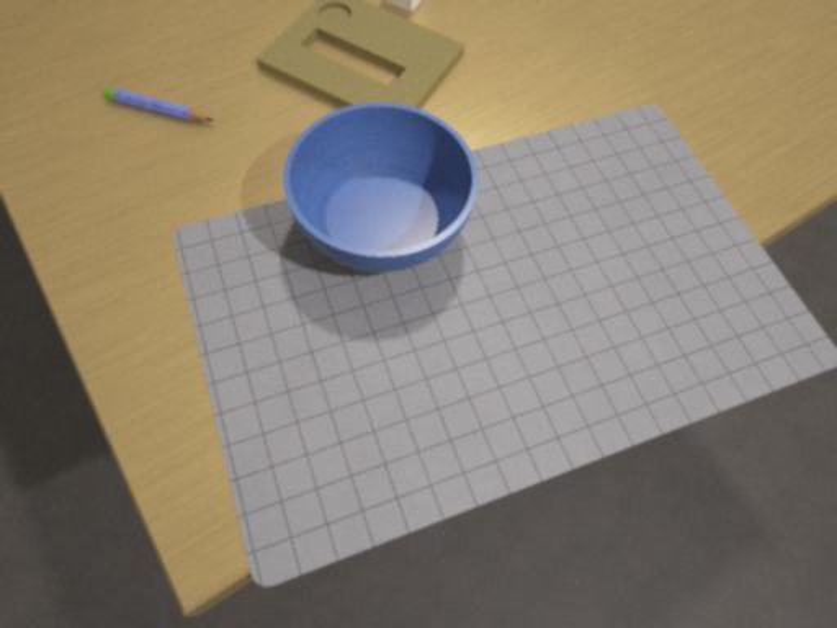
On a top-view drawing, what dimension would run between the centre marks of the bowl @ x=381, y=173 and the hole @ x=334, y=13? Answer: 209 millimeters
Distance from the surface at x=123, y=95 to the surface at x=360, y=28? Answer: 191 millimeters
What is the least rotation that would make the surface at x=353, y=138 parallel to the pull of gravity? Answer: 20 degrees
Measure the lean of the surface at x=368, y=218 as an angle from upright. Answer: 90 degrees
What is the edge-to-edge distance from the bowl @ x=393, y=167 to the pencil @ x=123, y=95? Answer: 101 millimeters
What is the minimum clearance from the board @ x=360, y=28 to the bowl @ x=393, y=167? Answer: 34 millimeters
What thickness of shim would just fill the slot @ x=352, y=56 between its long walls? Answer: 24 millimeters
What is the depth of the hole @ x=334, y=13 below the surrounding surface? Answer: 4 millimeters
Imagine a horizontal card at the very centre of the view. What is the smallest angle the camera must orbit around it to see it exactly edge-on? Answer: 63 degrees
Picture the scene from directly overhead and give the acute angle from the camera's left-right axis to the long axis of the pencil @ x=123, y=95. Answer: 16 degrees
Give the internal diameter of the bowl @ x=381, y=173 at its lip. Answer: 112 millimeters
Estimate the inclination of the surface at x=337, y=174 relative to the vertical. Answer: 37 degrees
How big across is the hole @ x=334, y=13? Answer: 27 millimeters
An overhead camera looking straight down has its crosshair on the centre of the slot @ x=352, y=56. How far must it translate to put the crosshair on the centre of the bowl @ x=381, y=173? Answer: 157 millimeters
